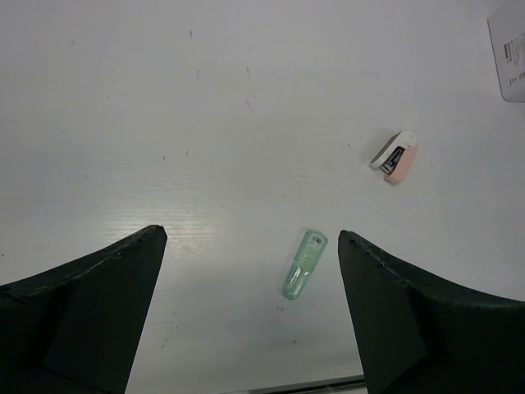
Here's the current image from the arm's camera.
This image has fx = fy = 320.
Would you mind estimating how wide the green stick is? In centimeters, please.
2.5 centimetres
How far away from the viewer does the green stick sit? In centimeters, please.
37.1 centimetres
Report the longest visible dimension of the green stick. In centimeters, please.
8.6 centimetres
